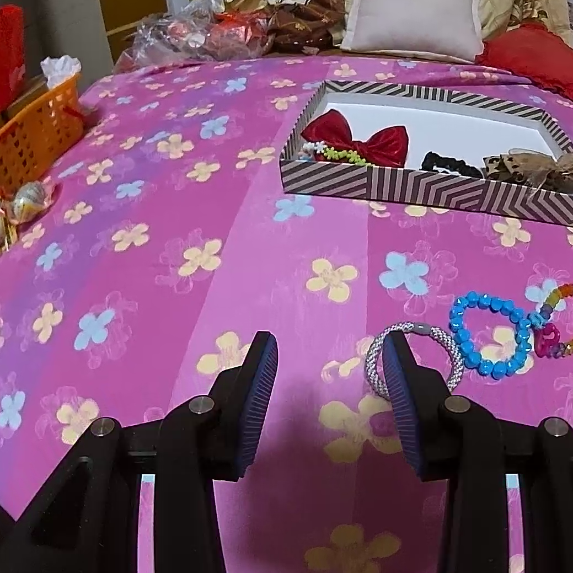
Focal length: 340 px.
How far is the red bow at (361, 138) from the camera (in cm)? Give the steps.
Physical span ~ 10.7 cm
Edges: (306, 125), (407, 149)
Apparent span = sqrt((407 - 306)**2 + (149 - 125)**2) = 104 px
Depth = focal length * physical span / apparent span = 340 * 10.7 / 104 = 35.0 cm
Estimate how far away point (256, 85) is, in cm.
53.6
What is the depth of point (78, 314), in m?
0.220
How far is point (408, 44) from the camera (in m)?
0.780
